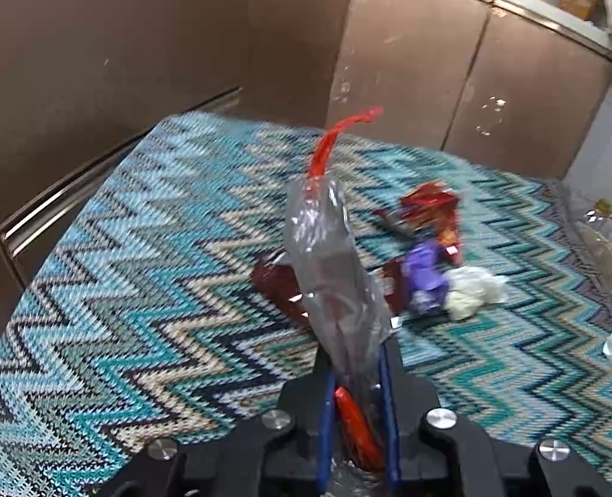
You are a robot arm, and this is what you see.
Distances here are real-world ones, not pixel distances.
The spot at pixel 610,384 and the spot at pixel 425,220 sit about 24.6 centimeters from each other.
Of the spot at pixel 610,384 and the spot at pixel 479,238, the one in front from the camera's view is the spot at pixel 610,384.
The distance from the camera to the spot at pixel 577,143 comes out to 97.4 centimeters.
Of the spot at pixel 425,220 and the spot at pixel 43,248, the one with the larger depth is the spot at pixel 43,248.
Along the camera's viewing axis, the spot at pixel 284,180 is 40.5 centimeters out.
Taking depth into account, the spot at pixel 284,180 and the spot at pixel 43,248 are 34.8 centimeters apart.
